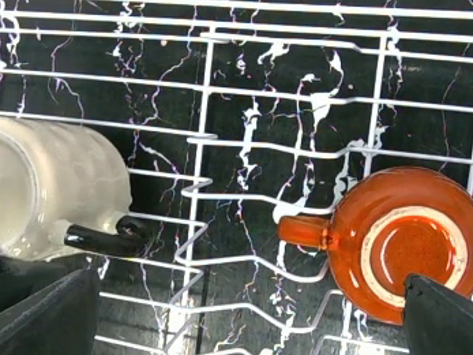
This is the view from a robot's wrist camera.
[INFO] the orange-lined mug at (406, 220) sideways distance from gripper (millimetres): 75 to the right
[INFO] the orange-lined mug at (406, 220) camera range (millimetres): 254
